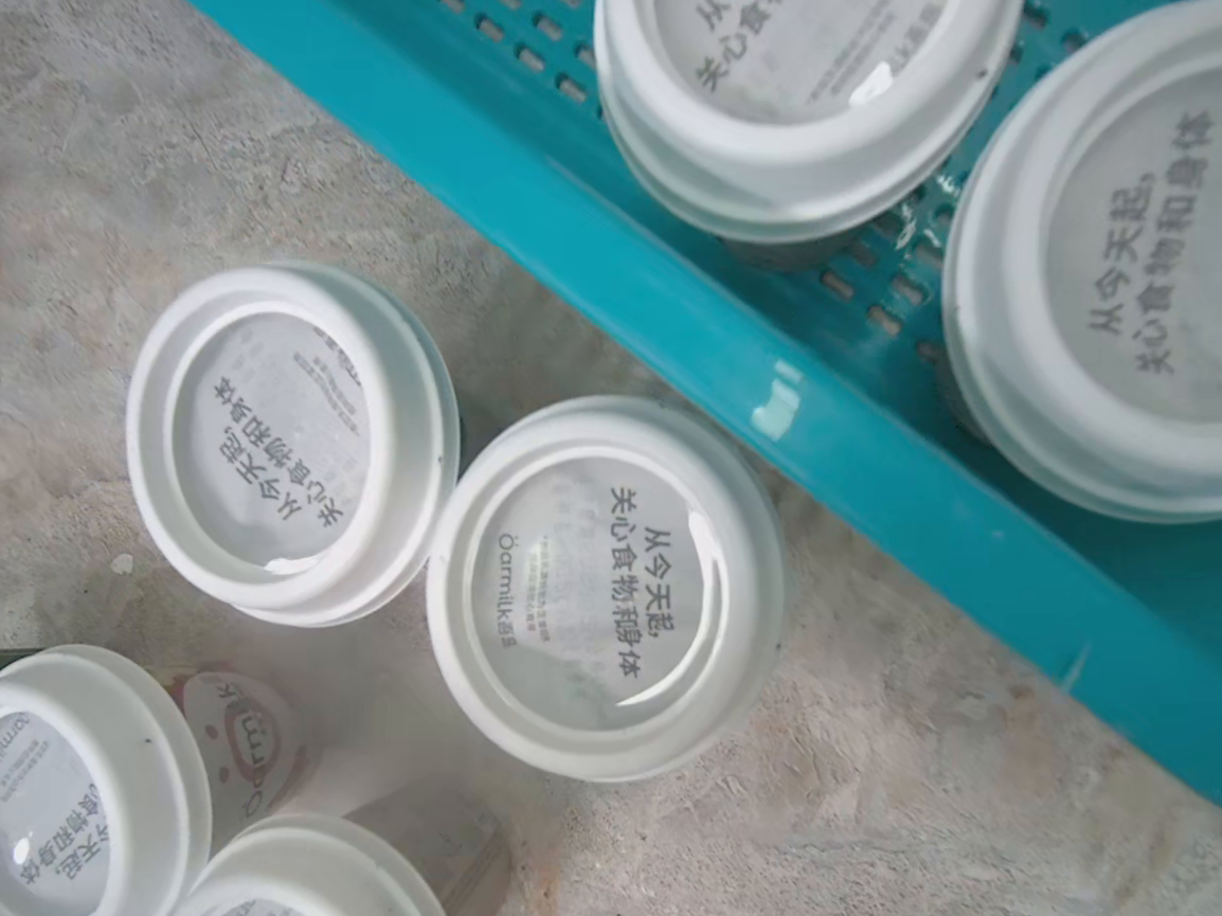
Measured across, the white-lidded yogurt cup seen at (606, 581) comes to 6.9 centimeters.
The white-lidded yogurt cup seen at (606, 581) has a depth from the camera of 14.4 centimeters.
